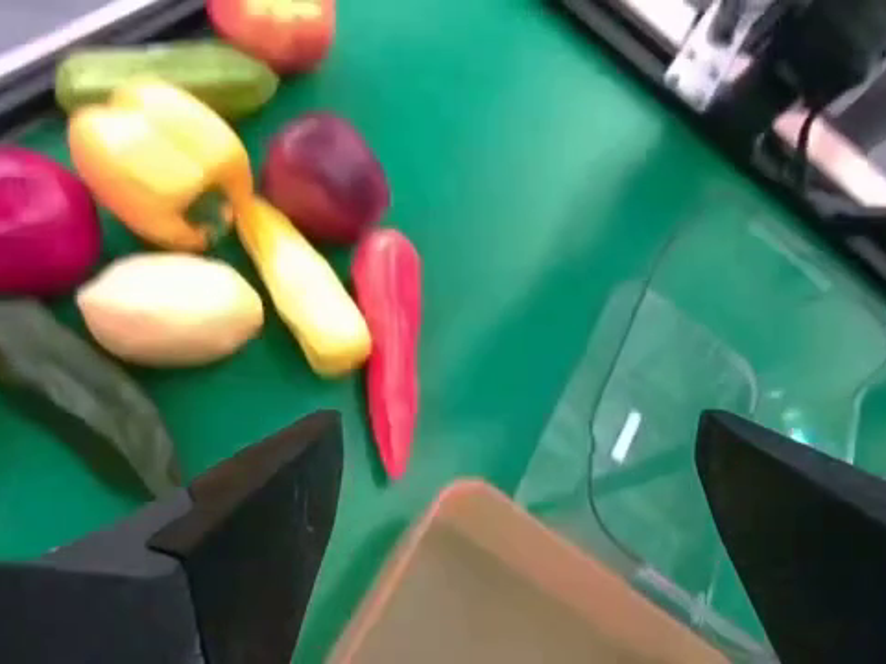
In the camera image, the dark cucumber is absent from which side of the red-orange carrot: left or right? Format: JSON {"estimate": "right"}
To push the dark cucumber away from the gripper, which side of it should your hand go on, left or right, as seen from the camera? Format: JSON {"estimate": "right"}
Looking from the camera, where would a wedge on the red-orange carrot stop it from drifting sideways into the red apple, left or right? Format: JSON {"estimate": "left"}
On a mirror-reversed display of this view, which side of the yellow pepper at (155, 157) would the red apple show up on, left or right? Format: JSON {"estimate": "right"}
